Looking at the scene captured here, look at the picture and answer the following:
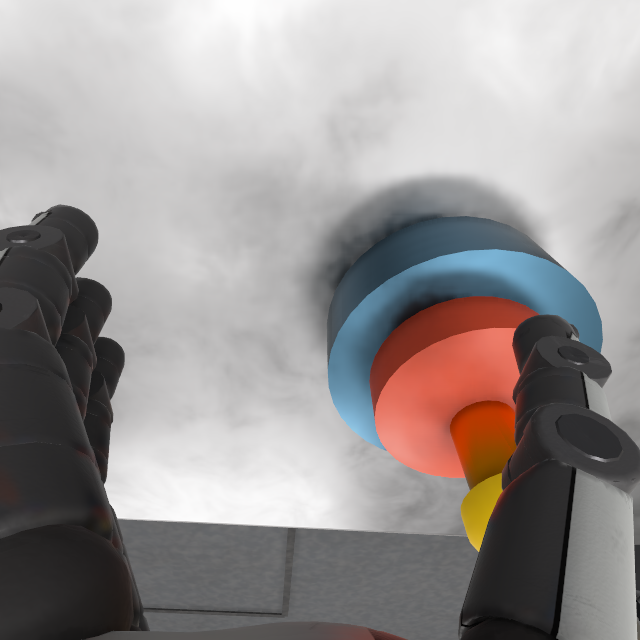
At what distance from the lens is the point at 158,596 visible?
2.200 metres

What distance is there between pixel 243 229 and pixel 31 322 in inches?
7.46

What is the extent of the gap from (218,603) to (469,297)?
2637mm

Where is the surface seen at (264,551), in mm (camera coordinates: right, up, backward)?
(-264, -1102, -1950)

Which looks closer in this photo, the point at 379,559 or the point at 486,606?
the point at 486,606

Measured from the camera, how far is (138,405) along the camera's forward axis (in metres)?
0.331

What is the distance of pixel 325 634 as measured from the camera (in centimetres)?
3.6

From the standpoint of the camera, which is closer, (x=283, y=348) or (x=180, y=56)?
(x=180, y=56)

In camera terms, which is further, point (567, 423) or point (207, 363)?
point (207, 363)

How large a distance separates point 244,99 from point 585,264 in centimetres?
22.8

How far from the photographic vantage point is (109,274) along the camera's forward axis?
26.7cm

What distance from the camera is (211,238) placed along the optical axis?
25.3 centimetres

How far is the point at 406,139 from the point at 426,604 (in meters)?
2.662

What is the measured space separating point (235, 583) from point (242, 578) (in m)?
0.067

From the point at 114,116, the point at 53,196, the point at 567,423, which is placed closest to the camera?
the point at 567,423

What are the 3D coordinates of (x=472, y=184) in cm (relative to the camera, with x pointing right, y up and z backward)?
(8.7, 7.8, -23.5)

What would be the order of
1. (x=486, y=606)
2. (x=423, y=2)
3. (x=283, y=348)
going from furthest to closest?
(x=283, y=348) > (x=423, y=2) > (x=486, y=606)

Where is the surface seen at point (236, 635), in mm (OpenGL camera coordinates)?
(-7, -28, -36)

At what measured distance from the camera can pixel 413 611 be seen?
2.285 metres

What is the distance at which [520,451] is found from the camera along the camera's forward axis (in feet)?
0.305

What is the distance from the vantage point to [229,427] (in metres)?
0.344

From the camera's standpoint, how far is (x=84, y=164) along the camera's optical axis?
0.230 meters

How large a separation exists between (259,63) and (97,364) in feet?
0.539
